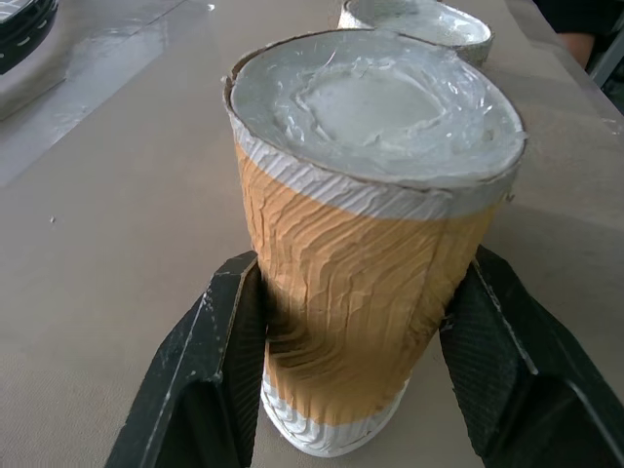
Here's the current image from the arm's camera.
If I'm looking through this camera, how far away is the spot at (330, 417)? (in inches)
3.7 inches
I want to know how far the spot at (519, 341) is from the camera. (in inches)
2.4 inches
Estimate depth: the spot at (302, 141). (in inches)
2.5 inches
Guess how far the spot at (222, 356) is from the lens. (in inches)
2.4 inches
